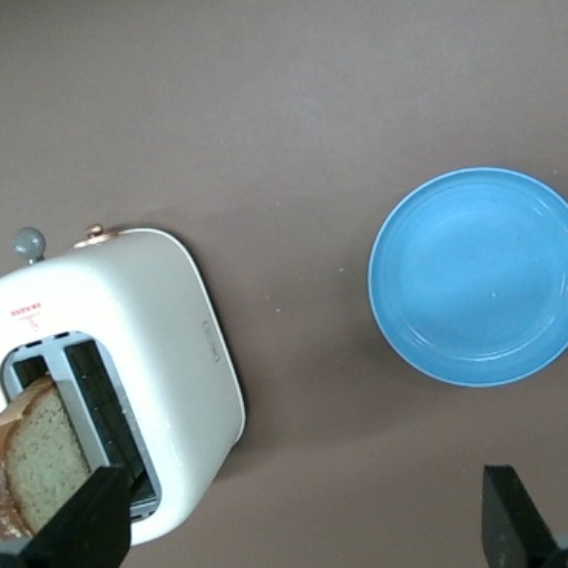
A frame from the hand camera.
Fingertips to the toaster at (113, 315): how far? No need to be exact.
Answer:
0.30 m
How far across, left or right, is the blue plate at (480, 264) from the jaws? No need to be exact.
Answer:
0.13 m right
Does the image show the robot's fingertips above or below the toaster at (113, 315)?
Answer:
below
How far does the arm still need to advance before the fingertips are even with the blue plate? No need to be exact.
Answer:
0.38 m
